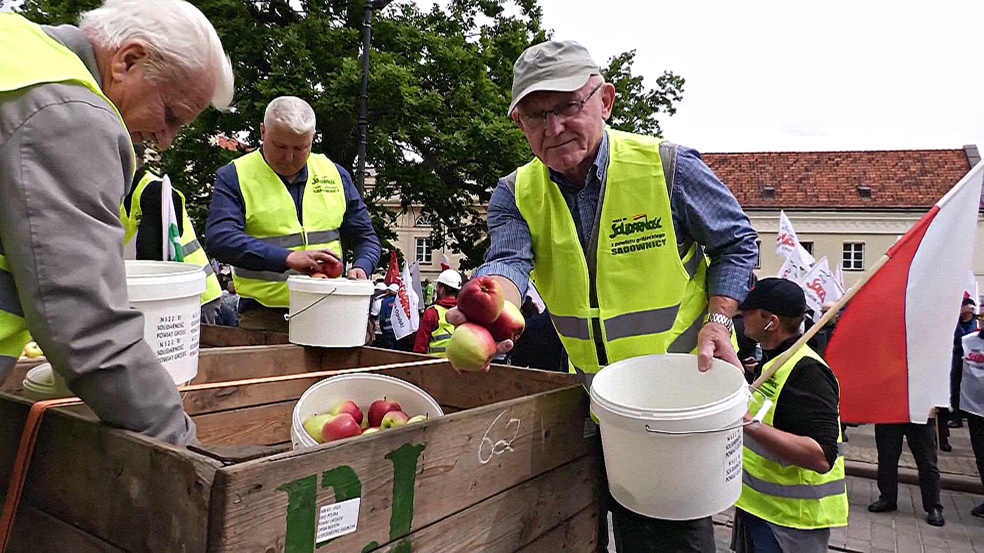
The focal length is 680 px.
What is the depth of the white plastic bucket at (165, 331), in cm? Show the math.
Edge pixels: (181, 262), (176, 385)
Actual size ≈ 36.7 cm
Apparent size = sqrt((181 - 176)^2 + (385 - 262)^2) = 123 px
Distance = focal length * actual size / apparent size = 680 * 36.7 / 123 = 202.9 cm
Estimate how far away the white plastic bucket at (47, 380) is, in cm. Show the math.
Edge pixels: (24, 389), (69, 389)
Actual size ≈ 11.7 cm
Apparent size = 69 - 24 = 45 px
Distance = focal length * actual size / apparent size = 680 * 11.7 / 45 = 176.8 cm
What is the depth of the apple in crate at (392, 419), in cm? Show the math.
Edge pixels: (380, 423), (409, 417)
Actual size ≈ 9.4 cm
Apparent size = sqrt((409 - 380)^2 + (423 - 417)^2) = 30 px
Distance = focal length * actual size / apparent size = 680 * 9.4 / 30 = 213.1 cm
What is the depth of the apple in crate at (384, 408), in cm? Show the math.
Edge pixels: (367, 424), (398, 404)
Actual size ≈ 12.6 cm
Apparent size = sqrt((398 - 367)^2 + (424 - 404)^2) = 37 px
Distance = focal length * actual size / apparent size = 680 * 12.6 / 37 = 231.6 cm
